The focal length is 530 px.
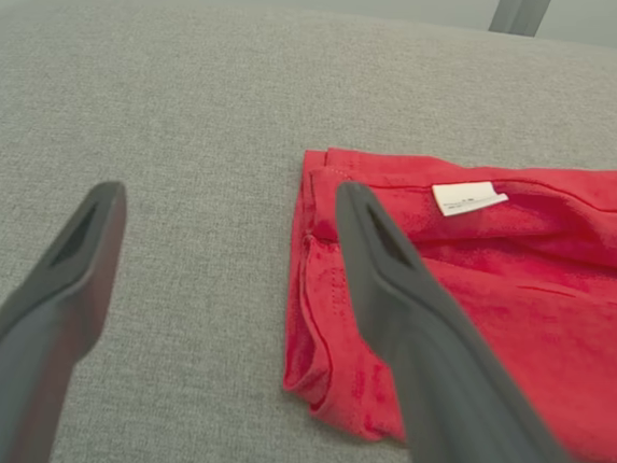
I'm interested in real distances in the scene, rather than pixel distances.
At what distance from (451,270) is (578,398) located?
0.065 metres

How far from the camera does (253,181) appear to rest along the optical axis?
11.10 inches

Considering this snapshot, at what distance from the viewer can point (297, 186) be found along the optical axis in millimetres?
285

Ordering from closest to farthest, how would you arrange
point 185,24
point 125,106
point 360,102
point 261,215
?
1. point 261,215
2. point 125,106
3. point 360,102
4. point 185,24

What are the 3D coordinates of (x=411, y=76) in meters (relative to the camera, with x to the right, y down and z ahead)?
(0.075, -0.114, 0.393)

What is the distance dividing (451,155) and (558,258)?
84mm

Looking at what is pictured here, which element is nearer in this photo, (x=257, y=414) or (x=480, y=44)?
(x=257, y=414)

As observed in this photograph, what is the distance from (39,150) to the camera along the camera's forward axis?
27.3cm

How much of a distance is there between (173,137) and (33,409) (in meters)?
0.249

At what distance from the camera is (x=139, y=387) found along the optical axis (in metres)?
0.203

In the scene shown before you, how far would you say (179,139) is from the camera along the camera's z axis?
0.974 feet

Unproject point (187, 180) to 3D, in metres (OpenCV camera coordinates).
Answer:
(-0.064, -0.027, 0.275)

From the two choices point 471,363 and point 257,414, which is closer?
point 471,363

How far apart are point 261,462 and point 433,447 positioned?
0.470 feet

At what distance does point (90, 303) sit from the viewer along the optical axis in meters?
0.079

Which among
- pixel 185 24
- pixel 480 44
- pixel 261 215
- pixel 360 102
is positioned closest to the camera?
pixel 261 215

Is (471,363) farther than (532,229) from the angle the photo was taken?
No

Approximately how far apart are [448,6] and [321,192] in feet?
2.189

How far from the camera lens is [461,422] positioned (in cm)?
6.9

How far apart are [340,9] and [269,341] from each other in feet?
2.239

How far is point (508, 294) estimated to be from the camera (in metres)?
0.243

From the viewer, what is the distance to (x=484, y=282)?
0.245m

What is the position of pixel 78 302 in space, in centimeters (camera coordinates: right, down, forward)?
(-3.4, 1.1, 7.6)
